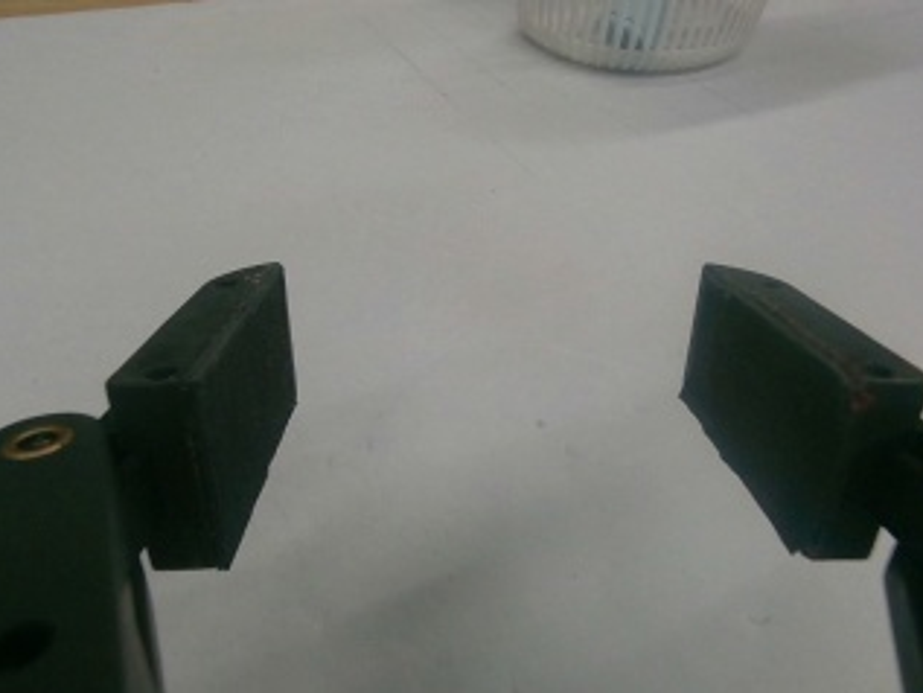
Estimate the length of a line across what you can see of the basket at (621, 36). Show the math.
Actual size: about 11.0 cm
Opposite edges: (528, 36), (749, 36)
Size in pixels = 749 - 528 = 221 px
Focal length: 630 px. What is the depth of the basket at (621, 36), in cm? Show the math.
Distance = focal length * actual size / size in pixels = 630 * 11.0 / 221 = 31.4 cm
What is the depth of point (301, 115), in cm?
25.8
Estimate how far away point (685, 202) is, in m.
0.23
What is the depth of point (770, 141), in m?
0.27
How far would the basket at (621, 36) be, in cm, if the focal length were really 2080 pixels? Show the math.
Distance = focal length * actual size / size in pixels = 2080 * 11.0 / 221 = 103.5 cm
